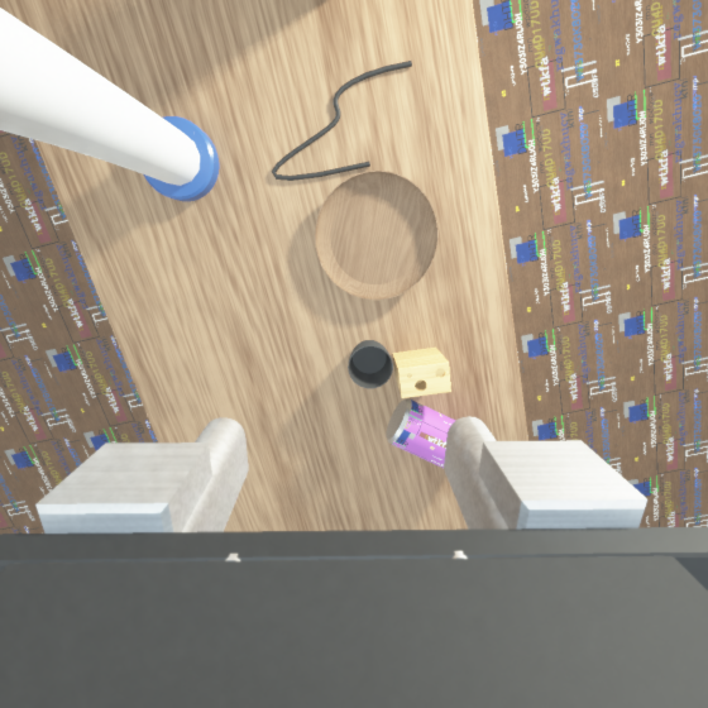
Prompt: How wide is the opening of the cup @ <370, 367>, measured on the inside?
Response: 5 cm

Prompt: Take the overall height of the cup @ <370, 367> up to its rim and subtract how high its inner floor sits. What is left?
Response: 5 cm

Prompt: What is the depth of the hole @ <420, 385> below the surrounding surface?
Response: 3 cm

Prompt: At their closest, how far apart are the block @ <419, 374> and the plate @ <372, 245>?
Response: 8 cm

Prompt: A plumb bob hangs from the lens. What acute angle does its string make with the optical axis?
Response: 15 deg

